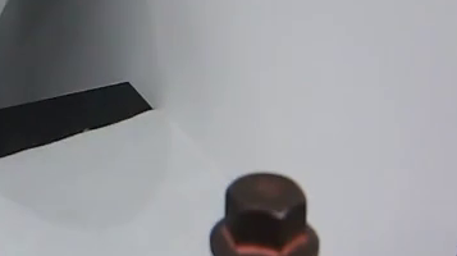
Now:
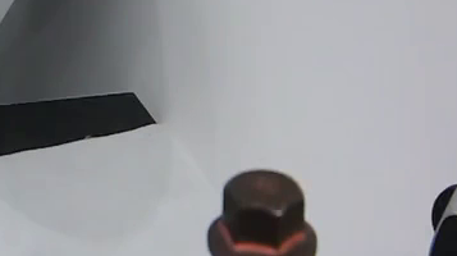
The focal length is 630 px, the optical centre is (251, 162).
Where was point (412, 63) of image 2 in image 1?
[389, 33]
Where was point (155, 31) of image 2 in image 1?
[142, 25]
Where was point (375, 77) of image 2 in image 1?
[355, 50]
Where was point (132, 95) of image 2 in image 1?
[128, 84]
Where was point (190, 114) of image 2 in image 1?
[183, 103]
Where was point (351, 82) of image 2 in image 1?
[333, 57]
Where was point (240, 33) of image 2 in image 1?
[223, 20]
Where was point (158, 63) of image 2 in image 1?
[148, 56]
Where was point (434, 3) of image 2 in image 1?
out of view
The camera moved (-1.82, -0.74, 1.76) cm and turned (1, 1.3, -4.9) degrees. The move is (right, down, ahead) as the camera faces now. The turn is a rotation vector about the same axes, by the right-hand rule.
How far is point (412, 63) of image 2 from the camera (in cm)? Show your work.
Match in image 1: (389, 33)
Lens distortion: small
Without the rotation = (389, 33) rotated by (-1, -1.3, 4.9) degrees = (384, 57)
Disparity in x = 384 - 412 = -28 px
Pixels from centre = 384 - 251 = 133 px
Depth = (focal length * move right - pixels from centre * move ahead) / disparity = (630 * (-1.82) - 133 * 1.76) / (-28) = (-1146.6 - 234.08) / (-28) = -1380.68 / (-28) = 49.3 cm
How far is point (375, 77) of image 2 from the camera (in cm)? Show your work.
Match in image 1: (355, 50)
Lens distortion: small
Without the rotation = (355, 50) rotated by (-1, -1.3, 4.9) degrees = (349, 70)
Disparity in x = 349 - 375 = -26 px
Pixels from centre = 349 - 251 = 98 px
Depth = (focal length * move right - pixels from centre * move ahead) / disparity = (630 * (-1.82) - 98 * 1.76) / (-26) = (-1146.6 - 172.48) / (-26) = -1319.08 / (-26) = 50.7 cm
